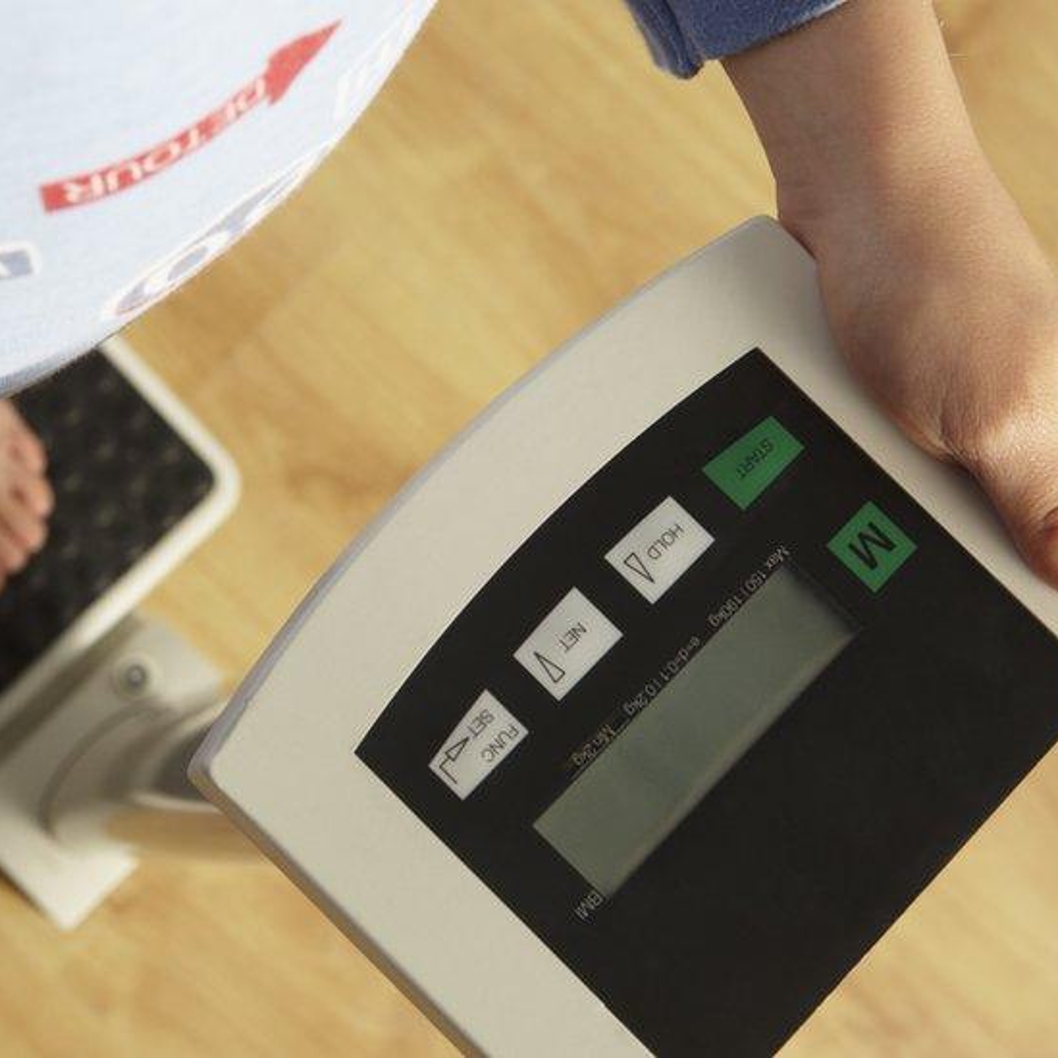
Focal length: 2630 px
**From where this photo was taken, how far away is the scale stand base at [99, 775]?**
That's 1128 mm.

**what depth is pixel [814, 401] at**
841 mm or so.

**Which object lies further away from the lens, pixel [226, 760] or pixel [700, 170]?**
Pixel [700, 170].

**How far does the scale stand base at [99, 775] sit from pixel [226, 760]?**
My estimate is 361 mm.

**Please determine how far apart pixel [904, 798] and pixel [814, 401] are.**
Looks like 129 mm.

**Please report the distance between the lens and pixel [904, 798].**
About 823 mm from the camera.

